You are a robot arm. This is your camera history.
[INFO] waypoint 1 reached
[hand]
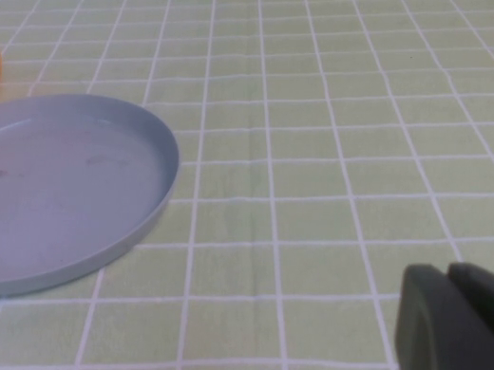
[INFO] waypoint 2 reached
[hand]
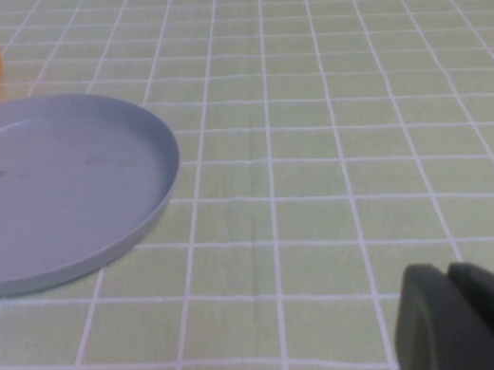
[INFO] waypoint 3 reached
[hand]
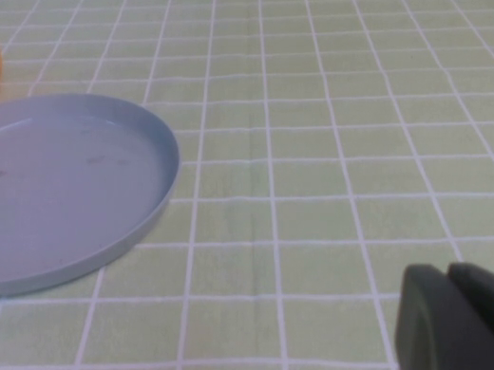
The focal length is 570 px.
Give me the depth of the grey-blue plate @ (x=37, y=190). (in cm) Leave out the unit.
36.9
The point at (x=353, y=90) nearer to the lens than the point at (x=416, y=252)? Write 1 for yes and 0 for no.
0
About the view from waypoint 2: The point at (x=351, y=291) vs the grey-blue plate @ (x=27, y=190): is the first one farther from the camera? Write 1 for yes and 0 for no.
0
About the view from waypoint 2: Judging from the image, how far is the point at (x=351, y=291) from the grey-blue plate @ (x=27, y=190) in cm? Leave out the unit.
21.3
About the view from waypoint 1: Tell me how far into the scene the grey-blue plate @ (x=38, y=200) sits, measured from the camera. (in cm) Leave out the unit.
36.3
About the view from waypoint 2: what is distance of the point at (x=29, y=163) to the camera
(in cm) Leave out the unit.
39.1
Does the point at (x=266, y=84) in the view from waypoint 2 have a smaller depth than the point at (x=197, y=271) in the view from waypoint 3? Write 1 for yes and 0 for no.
0
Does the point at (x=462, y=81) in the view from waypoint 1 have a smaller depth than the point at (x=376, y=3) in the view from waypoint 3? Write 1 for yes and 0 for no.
1
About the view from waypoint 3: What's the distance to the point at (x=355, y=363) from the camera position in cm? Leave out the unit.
27.2
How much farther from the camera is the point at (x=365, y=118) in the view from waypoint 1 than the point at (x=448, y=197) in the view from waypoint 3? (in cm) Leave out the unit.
6.9
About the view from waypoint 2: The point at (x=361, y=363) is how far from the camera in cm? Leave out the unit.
27.2
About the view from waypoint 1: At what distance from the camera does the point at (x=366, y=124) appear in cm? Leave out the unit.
42.4
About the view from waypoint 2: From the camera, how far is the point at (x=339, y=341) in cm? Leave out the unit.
28.1
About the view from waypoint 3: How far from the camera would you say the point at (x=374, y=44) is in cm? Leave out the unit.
52.1
